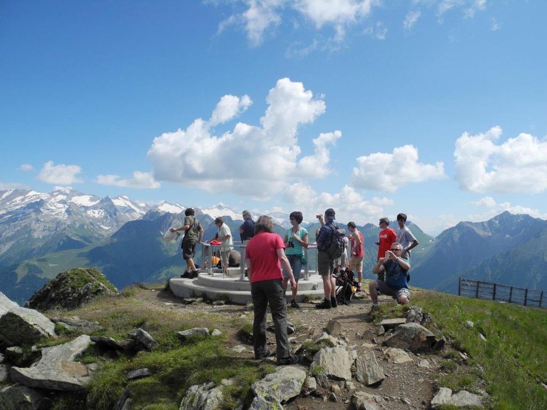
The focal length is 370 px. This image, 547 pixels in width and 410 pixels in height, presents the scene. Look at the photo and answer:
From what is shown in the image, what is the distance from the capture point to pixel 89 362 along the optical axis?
794 cm

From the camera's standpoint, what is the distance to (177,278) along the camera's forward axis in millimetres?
15719

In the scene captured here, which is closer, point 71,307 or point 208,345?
point 208,345

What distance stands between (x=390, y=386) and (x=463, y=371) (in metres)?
1.60

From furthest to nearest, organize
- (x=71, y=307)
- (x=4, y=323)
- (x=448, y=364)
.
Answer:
(x=71, y=307) → (x=4, y=323) → (x=448, y=364)

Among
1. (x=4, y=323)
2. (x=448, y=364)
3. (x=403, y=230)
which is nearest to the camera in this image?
(x=448, y=364)

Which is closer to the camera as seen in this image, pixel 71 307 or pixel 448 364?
pixel 448 364

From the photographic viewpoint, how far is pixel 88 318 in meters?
10.4

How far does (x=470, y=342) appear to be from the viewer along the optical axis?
316 inches

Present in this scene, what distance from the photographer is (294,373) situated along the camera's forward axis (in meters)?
6.19

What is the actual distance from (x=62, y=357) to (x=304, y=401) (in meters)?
5.34

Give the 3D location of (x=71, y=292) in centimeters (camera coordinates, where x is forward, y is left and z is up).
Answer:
(1617, 872, -378)

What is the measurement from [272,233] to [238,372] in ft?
8.30

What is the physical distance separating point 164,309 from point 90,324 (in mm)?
2472

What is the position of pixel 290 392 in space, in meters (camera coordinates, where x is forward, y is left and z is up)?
(5.79, -0.27, -2.91)

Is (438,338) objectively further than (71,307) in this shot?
No

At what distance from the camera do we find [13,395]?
7160mm

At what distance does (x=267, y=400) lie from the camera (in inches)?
218

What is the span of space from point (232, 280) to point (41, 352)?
6248mm

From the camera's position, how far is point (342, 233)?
10516 mm

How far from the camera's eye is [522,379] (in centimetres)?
770

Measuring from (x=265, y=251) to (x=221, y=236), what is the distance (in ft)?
26.1

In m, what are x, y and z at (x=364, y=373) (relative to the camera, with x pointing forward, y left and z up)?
(6.48, -1.58, -2.92)
